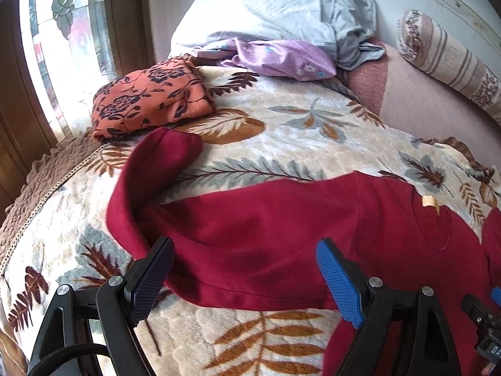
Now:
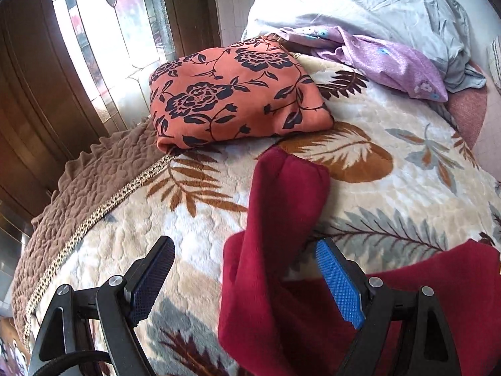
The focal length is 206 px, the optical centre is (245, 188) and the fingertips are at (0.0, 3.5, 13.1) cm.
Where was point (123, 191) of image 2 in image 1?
[71, 172]
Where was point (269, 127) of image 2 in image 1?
[164, 118]
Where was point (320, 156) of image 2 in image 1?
[200, 131]
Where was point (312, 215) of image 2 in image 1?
[180, 164]
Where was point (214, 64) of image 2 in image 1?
[134, 82]
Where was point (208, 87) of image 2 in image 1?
[126, 98]
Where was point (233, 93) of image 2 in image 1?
[140, 99]
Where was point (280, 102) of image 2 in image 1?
[171, 100]
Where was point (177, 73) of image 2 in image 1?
[109, 92]
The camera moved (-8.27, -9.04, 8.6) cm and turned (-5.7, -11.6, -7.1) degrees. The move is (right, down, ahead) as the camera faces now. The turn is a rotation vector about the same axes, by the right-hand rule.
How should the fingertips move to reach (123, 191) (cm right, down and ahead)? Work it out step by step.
In image 1: (71, 172)
Lens distortion: too large to triangulate
Estimated depth ≈ 21.1 cm
Right of the camera ≈ -14.3 cm
Down from the camera ≈ 0.4 cm
Offset = (right, down, depth) - fingertips = (-14.3, 0.4, 21.1) - (0.0, 3.5, 13.1) = (-14.3, -3.1, 8.0) cm
Between the fingers? no
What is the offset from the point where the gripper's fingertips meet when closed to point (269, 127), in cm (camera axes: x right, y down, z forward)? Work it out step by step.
In image 1: (164, 118)
Lens distortion: too large to triangulate
Estimated depth ≈ 23.1 cm
Right of the camera ≈ 2.9 cm
Down from the camera ≈ -7.1 cm
Offset = (right, down, depth) - fingertips = (2.9, -7.1, 23.1) - (0.0, 3.5, 13.1) = (2.9, -10.6, 10.0) cm
Between the fingers? no
